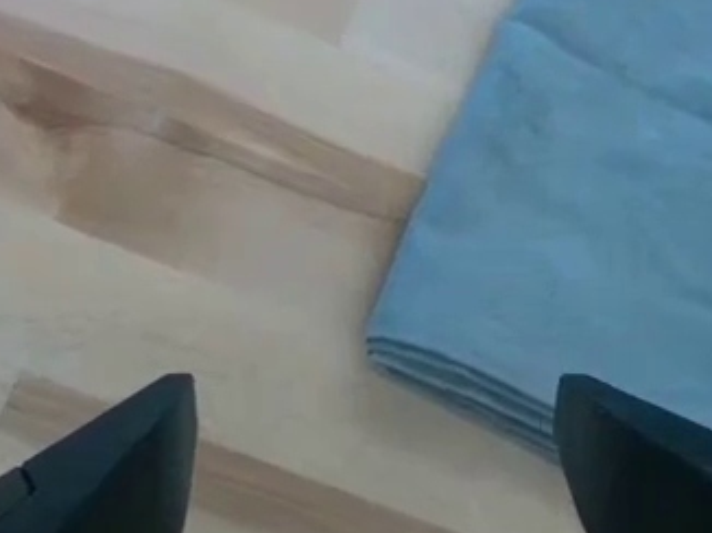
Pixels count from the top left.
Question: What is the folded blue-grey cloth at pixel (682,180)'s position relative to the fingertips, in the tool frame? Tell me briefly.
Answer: Looks like 105 mm to the right, 5 mm up and 137 mm forward.

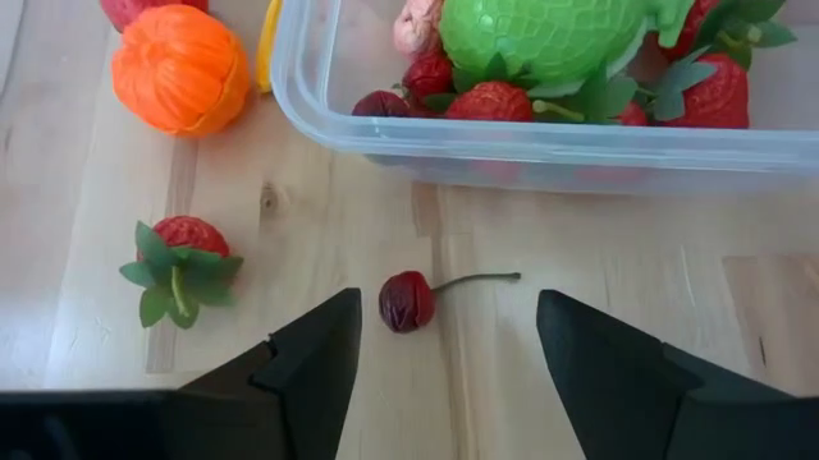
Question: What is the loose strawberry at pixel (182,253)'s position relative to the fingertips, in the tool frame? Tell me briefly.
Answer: Looks like 90 mm to the left, 0 mm up and 35 mm forward.

